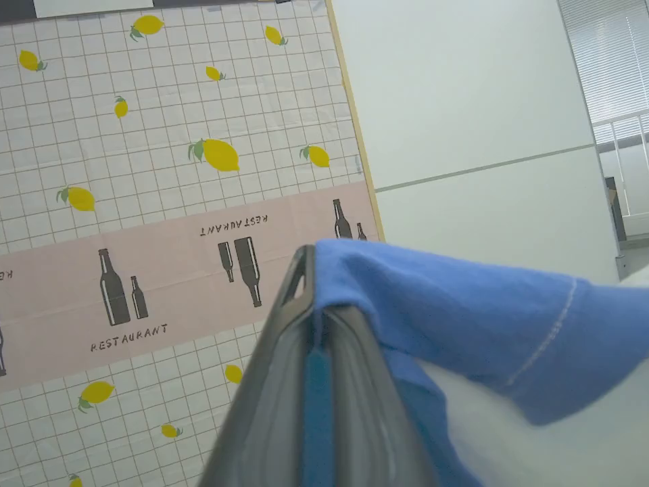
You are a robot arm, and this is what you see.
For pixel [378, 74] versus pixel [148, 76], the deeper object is pixel [378, 74].
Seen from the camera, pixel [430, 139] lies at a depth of 119.3 centimetres.
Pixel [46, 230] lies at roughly 73.6 centimetres from the camera.
